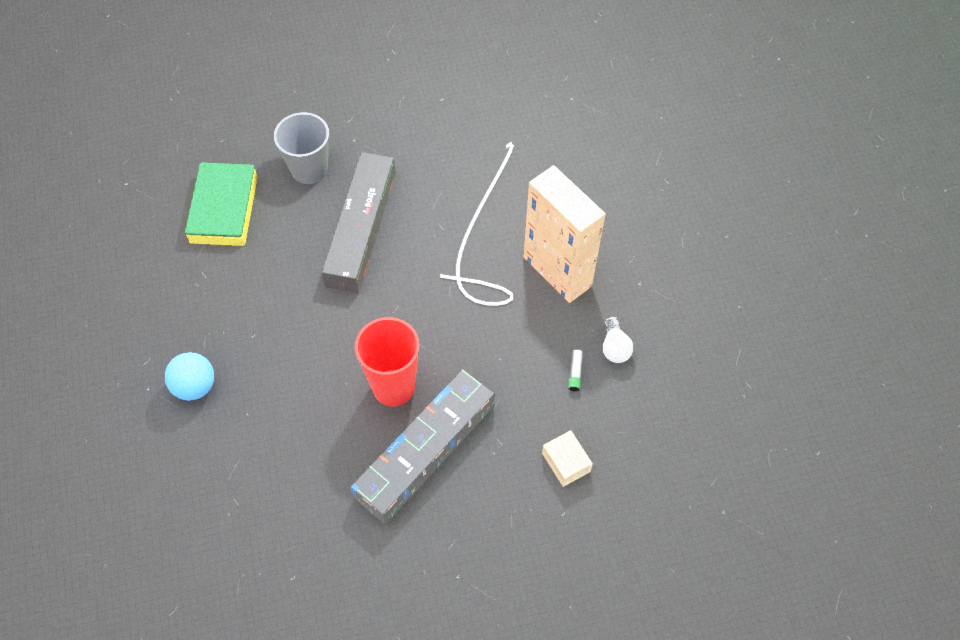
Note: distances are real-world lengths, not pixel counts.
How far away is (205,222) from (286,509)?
39.8 centimetres

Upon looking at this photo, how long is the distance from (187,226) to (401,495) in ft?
1.520

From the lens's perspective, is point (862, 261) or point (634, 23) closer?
point (862, 261)

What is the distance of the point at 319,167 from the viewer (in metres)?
1.410

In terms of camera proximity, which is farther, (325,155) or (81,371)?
(325,155)

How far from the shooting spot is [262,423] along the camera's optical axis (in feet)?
4.175

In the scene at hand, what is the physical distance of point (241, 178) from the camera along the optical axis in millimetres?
1410

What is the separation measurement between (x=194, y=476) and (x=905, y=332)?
2.896ft

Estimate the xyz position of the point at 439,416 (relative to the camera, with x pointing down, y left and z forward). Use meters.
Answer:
(0.112, 0.047, 1.237)

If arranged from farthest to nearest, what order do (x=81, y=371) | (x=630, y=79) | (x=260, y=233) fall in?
(x=630, y=79) > (x=260, y=233) > (x=81, y=371)

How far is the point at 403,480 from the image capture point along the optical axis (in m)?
1.200

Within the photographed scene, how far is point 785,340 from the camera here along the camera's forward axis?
1328mm

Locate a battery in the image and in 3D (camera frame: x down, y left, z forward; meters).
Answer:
[575,370], at (0.061, -0.115, 1.291)

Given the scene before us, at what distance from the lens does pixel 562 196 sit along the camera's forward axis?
1.228 m

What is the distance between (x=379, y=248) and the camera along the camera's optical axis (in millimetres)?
1390

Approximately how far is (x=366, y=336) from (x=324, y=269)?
15.3 centimetres

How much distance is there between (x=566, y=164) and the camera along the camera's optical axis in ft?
4.774

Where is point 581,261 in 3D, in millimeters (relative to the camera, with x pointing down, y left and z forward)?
(-70, -121, 1275)
